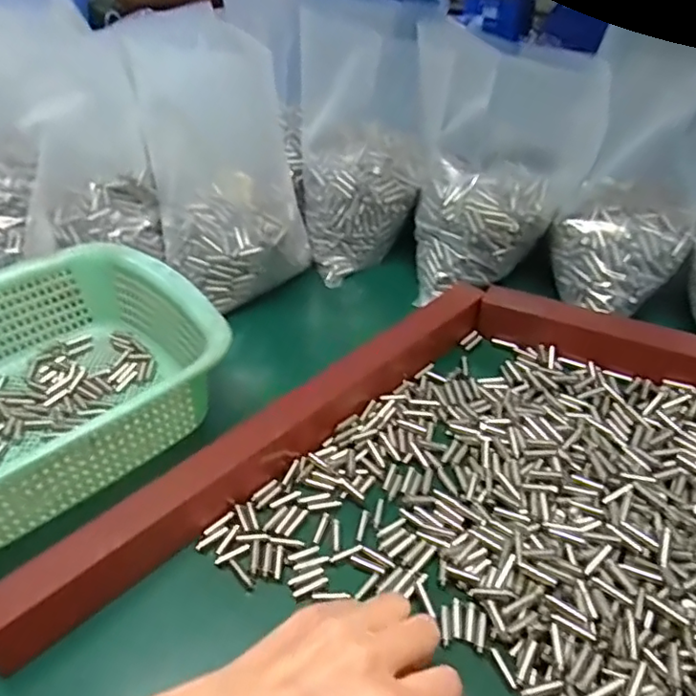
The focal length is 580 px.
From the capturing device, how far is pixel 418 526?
13.96 inches

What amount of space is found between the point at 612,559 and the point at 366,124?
425 millimetres

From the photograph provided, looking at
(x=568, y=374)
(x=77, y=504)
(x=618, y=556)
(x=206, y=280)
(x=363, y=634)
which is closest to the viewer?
(x=363, y=634)

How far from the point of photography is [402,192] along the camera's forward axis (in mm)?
530

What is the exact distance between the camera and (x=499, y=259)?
511 millimetres

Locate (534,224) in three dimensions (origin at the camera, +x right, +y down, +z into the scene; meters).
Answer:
(0.155, -0.102, 0.484)

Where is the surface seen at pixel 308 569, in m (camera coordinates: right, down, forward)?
(-0.023, 0.127, 0.336)

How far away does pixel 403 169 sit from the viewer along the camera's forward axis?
542mm

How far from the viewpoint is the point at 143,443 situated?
36.9cm

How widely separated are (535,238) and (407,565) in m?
0.304

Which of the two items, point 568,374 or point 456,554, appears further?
point 568,374

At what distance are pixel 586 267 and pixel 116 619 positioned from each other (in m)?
0.415

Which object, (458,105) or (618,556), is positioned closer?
(618,556)

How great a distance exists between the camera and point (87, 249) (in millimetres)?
488

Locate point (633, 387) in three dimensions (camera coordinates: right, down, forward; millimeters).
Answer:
(211, 29, 433)

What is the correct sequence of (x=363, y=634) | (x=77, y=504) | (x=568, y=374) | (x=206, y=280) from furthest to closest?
(x=206, y=280) > (x=568, y=374) > (x=77, y=504) > (x=363, y=634)

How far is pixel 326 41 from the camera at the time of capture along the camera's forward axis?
1.586 feet

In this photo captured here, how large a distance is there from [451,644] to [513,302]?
26.6 cm

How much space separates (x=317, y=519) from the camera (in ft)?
1.189

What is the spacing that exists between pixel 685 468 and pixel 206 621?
30.3 cm

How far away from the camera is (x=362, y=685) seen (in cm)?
23.6

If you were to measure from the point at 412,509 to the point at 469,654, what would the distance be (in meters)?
0.088

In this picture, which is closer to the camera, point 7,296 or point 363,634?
point 363,634
